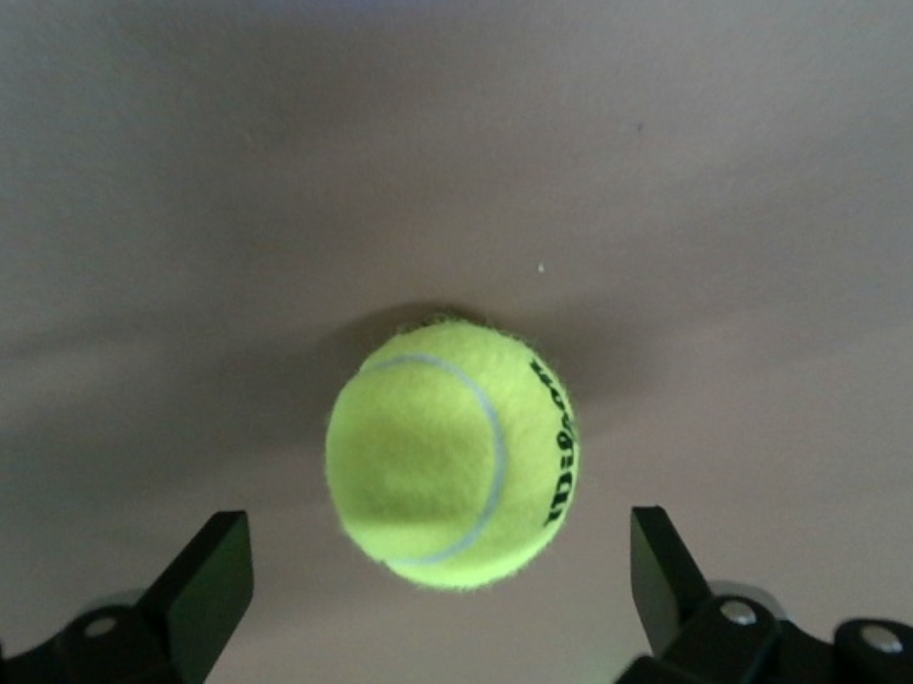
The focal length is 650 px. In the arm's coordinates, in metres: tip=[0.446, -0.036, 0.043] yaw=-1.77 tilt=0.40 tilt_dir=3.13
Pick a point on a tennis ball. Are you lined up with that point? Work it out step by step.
Tennis ball: at (452, 452)
Spot straight below the gripper: (440, 520)
Offset right in the image ≈ 0.003 m
Offset up in the image ≈ 0.023 m
Image right, in the arm's axes = (cos(yaw), sin(yaw)) = (cos(-1.77), sin(-1.77)) = (-0.198, -0.980)
Image up, in the arm's axes = (-sin(yaw), cos(yaw)) = (0.980, -0.198)
Move = offset right × image right + offset up × image up = 0.003 × (-0.198, -0.980) + 0.023 × (0.980, -0.198) = (0.022, -0.007) m
Goal = tip + move = (0.446, -0.036) + (0.022, -0.007) = (0.468, -0.043) m
Distance to move = √(0.022² + (-0.007)²) = 0.023 m
Lined up (within 0.02 m)? 0.023 ≥ 0.02, so no
